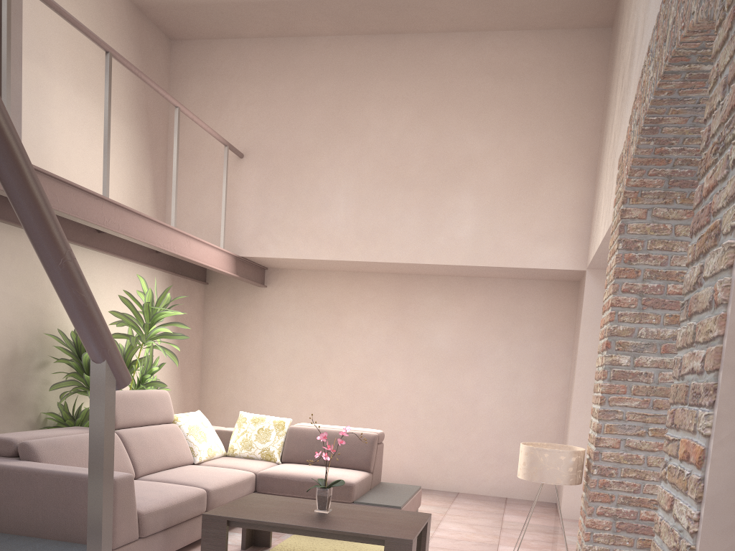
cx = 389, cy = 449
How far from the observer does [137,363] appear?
5.25m

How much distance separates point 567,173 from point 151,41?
4023 millimetres

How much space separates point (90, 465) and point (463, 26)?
599 centimetres

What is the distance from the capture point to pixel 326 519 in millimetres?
3715

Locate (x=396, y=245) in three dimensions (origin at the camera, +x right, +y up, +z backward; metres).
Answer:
(0.07, 1.92, -6.10)

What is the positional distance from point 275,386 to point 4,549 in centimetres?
428

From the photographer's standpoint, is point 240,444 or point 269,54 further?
point 269,54

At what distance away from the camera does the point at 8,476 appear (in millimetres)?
3348

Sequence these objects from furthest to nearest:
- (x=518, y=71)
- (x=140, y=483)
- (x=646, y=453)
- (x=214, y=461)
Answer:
(x=518, y=71) > (x=214, y=461) > (x=140, y=483) > (x=646, y=453)

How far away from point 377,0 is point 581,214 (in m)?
2.46

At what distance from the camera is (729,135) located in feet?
5.06

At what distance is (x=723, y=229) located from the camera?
1.52 meters

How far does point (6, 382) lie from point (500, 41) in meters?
4.97

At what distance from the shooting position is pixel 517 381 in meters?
6.66

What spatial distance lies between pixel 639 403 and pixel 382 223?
344 cm

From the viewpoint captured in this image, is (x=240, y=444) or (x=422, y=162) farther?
(x=422, y=162)

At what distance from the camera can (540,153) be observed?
5.76m

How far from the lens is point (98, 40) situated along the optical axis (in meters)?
4.17

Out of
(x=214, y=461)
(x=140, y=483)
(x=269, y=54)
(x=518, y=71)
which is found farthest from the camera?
(x=269, y=54)

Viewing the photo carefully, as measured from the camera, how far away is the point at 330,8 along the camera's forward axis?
219 inches

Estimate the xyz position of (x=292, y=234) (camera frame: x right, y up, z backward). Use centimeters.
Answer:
(-94, 207, -629)

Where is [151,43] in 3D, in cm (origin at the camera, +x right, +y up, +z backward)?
(-221, 377, -603)

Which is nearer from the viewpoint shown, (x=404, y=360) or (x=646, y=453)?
(x=646, y=453)
